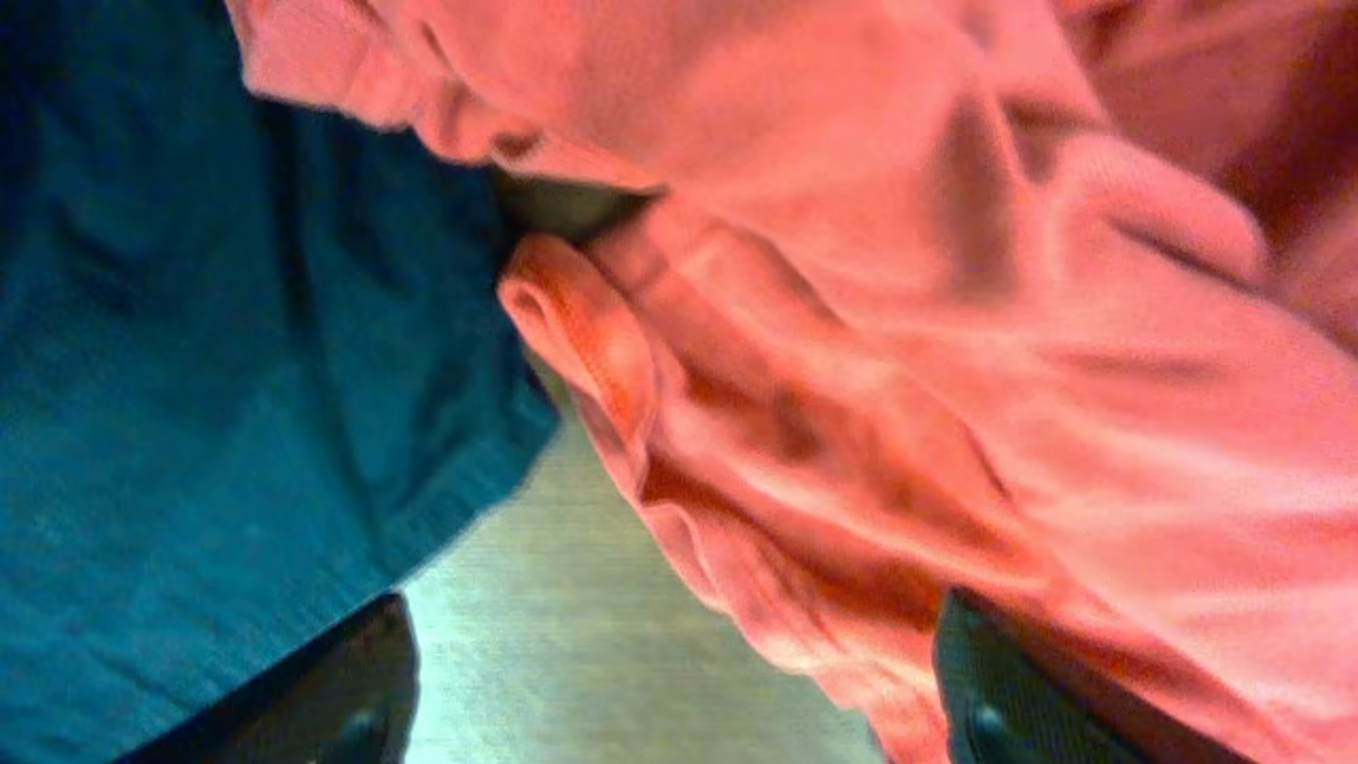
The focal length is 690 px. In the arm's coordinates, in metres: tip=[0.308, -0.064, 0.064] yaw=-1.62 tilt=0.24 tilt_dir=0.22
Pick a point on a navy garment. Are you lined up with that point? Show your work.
Navy garment: at (276, 410)
Where the gripper would land: (695, 470)
Error right in the picture ~ -0.093 m
Error up in the picture ~ 0.014 m
Picture right, in the arm's axes = (cos(yaw), sin(yaw)) = (cos(-1.62), sin(-1.62)) = (-0.049, -0.999)
Picture up, in the arm's axes = (-sin(yaw), cos(yaw)) = (0.999, -0.049)
Move = error right * picture right + error up * picture up = -0.093 * (-0.049, -0.999) + 0.014 * (0.999, -0.049) = (0.019, 0.092) m
Goal = tip + move = (0.308, -0.064) + (0.019, 0.092) = (0.327, 0.028) m
Length of the move = sqrt(0.019**2 + 0.092**2) = 0.094 m
Lined up (within 0.02 m)? 0.094 >= 0.02, so no
